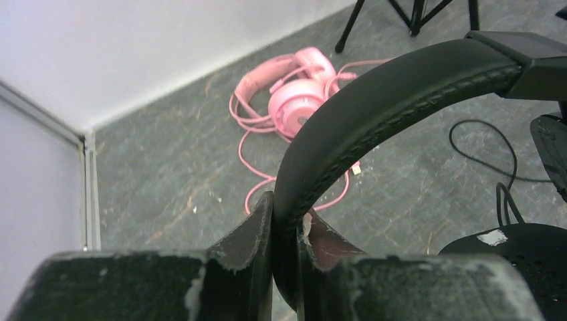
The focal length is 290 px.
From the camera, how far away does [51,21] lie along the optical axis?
51.2 centimetres

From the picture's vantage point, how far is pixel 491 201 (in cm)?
40.7

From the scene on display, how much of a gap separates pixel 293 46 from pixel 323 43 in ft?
0.229

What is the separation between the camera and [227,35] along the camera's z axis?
0.656m

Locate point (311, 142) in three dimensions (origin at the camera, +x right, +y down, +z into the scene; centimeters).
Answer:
(0.8, -0.6, 9.5)

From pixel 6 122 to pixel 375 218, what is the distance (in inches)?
27.23

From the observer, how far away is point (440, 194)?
42.9 cm

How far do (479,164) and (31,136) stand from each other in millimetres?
829

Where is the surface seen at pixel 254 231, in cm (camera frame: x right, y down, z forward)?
(-1.0, 2.2, 9.0)

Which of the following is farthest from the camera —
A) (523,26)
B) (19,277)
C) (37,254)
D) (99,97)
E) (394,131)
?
(99,97)

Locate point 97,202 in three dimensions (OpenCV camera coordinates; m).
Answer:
(-0.375, 0.082, 0.565)

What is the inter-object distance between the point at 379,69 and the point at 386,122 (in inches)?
0.83

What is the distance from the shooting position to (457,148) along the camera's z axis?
45.7cm

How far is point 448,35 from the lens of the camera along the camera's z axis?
0.576m

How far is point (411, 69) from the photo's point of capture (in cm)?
8.3

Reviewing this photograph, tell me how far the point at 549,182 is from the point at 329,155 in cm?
47.7

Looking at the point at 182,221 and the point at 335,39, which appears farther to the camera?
the point at 335,39

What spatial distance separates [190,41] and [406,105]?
65.8cm

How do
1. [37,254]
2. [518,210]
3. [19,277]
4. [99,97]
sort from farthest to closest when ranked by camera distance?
[99,97] → [37,254] → [19,277] → [518,210]

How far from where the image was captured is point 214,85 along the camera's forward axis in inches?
25.86

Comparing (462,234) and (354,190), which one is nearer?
(462,234)

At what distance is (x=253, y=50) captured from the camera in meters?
0.688

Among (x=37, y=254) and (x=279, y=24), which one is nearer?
(x=37, y=254)
